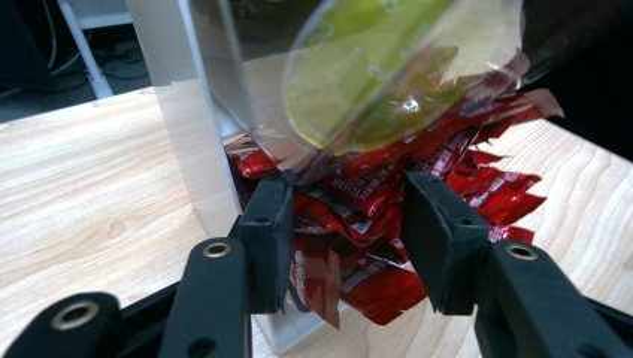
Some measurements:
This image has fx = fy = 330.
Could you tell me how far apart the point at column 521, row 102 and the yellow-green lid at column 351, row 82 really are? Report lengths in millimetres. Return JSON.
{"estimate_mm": 88}

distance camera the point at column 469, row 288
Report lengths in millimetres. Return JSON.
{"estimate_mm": 74}

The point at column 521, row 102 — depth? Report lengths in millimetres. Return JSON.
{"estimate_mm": 121}

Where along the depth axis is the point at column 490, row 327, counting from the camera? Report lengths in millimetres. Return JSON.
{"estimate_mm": 65}

